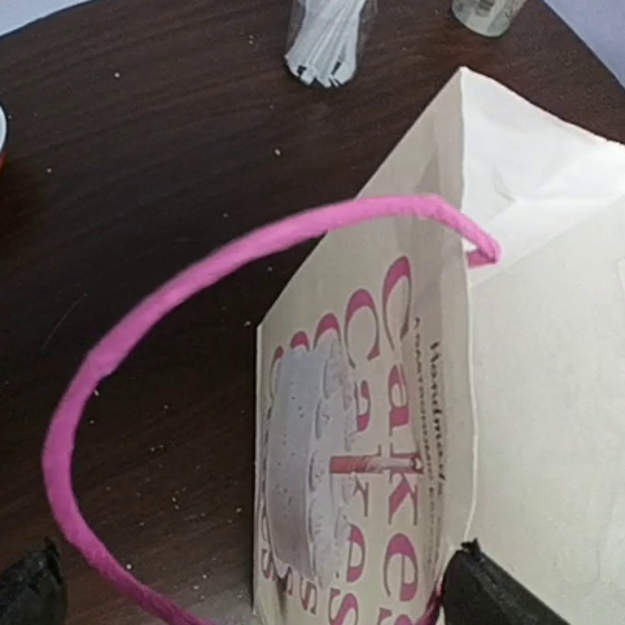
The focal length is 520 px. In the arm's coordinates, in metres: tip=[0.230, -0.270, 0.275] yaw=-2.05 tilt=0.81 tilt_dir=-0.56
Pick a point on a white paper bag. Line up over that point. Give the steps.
White paper bag: at (446, 389)
Spot straight below the gripper: (224, 530)
Offset right in the image ≈ 0.043 m
Offset up in the image ≈ 0.039 m
Image right, in the arm's axes = (cos(yaw), sin(yaw)) = (cos(-2.05), sin(-2.05)) = (-0.461, -0.887)
Image up, in the arm's axes = (-sin(yaw), cos(yaw)) = (0.887, -0.461)
Move = offset right × image right + offset up × image up = 0.043 × (-0.461, -0.887) + 0.039 × (0.887, -0.461) = (0.015, -0.056) m
New position = tip + move = (0.230, -0.270) + (0.015, -0.056) = (0.245, -0.326) m
Distance to move = √(0.015² + (-0.056)²) = 0.058 m
Already lined up (within 0.02 m)? 0.058 ≥ 0.02, so no
